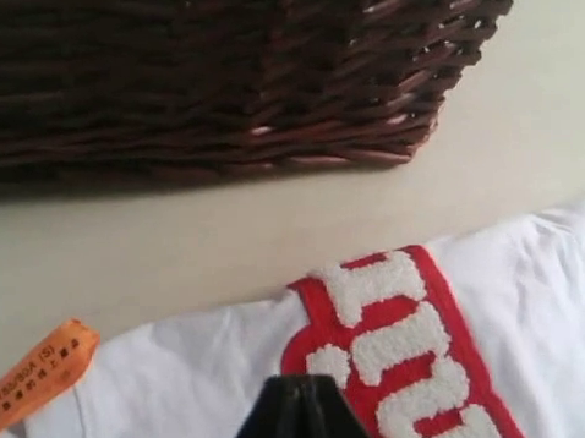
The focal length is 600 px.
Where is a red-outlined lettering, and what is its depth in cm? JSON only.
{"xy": [408, 361], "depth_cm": 25.6}
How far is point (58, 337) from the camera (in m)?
0.212
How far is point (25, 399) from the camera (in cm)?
20.7
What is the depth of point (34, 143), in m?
0.253
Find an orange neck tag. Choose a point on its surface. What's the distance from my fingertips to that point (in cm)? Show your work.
Where the fingertips would meet: pixel (302, 419), depth ≈ 12.0 cm
Orange neck tag: pixel (29, 381), depth ≈ 20.9 cm
Forward = object depth − fingertip depth = 20.9 − 12.0 = 8.9 cm
Right of the fingertips ≈ -9.2 cm
Down from the fingertips ≈ 1.0 cm
Distance = √(forward² + right² + down²) = √(8.9² + (-9.2)² + 1.0²) = 12.8 cm
